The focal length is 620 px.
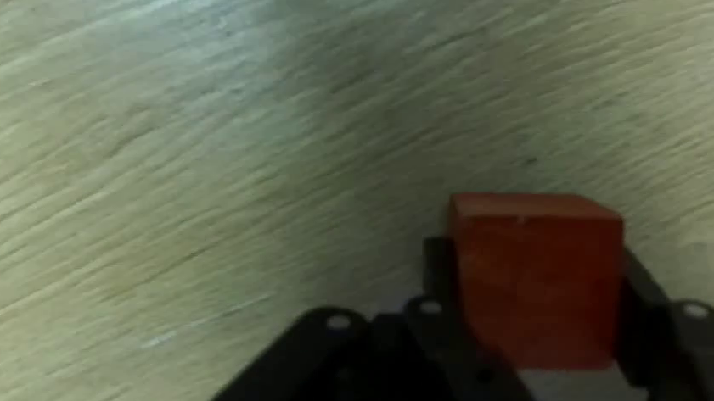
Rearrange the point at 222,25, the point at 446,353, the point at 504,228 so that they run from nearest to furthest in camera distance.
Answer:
1. the point at 446,353
2. the point at 504,228
3. the point at 222,25

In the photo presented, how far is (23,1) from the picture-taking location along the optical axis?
0.176 metres

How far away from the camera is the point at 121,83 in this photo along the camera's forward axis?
18.1 cm

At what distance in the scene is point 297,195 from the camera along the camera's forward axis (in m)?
0.189

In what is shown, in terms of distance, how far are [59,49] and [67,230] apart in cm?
5.1

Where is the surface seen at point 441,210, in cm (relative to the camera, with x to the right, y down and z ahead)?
(2.7, 0.3, 19.3)

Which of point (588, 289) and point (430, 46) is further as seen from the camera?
point (430, 46)

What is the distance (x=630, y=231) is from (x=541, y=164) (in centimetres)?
3.8

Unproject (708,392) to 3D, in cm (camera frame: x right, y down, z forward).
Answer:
(5.3, 2.9, 9.0)

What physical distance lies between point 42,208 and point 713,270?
21.2cm

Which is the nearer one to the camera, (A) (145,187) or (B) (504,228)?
(B) (504,228)

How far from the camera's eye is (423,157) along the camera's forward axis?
190 mm

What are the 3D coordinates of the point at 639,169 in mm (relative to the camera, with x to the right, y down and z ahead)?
(91, -10, 196)

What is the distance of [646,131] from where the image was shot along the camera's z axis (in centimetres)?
19.4

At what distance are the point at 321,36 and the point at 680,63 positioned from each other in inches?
4.43

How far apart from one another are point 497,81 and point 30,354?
16.2cm

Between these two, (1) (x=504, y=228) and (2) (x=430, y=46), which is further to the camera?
(2) (x=430, y=46)

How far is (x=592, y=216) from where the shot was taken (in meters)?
0.145

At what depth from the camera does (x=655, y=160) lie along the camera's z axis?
7.71 inches

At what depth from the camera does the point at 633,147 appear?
19.5cm

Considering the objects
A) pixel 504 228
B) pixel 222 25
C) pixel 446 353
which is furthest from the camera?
pixel 222 25

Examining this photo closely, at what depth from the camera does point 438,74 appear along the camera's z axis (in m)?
0.188

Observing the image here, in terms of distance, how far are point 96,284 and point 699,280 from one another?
0.193 metres
